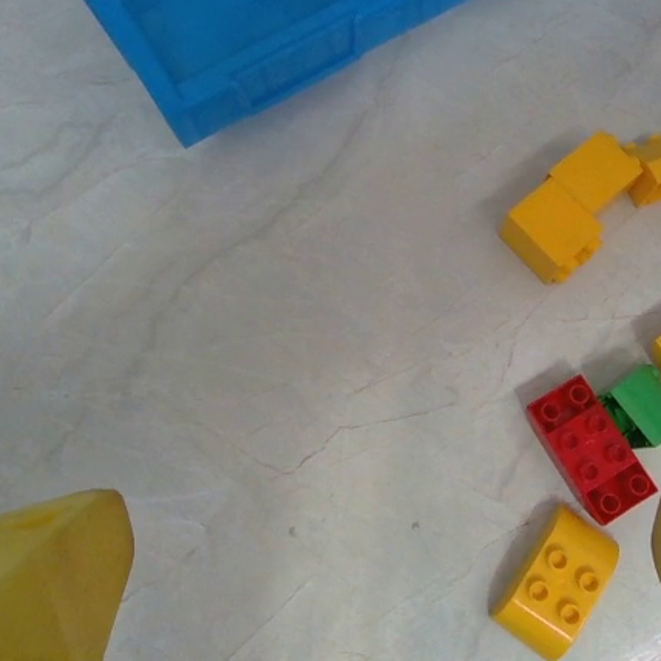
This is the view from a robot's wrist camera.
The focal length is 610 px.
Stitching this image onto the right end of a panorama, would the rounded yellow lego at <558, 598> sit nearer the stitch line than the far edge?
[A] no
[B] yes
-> [A] no
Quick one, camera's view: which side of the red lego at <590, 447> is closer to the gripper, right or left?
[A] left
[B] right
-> [A] left
